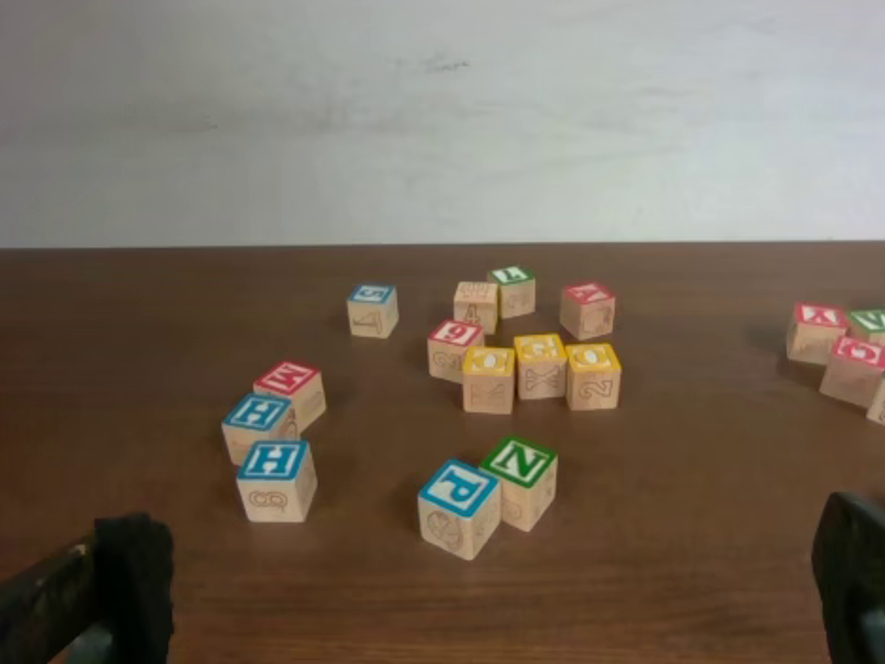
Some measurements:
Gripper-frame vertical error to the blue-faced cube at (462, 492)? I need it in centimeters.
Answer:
Down by 12.8 cm.
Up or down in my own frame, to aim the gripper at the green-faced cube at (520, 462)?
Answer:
Down.
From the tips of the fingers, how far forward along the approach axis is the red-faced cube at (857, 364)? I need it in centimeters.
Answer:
25.9 cm.
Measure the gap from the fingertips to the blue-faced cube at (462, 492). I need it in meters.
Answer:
0.202 m.
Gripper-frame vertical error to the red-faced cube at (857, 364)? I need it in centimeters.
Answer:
Down by 11.6 cm.
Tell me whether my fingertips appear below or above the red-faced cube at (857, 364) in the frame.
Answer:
Below.
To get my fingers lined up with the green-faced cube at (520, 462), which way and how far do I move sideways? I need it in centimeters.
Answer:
Right by 2.4 cm.
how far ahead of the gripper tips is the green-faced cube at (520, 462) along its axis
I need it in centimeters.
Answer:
17.6 cm.
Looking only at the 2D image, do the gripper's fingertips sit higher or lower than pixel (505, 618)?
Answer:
Higher.
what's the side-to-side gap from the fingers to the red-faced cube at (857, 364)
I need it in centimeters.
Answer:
Right by 23.8 cm.
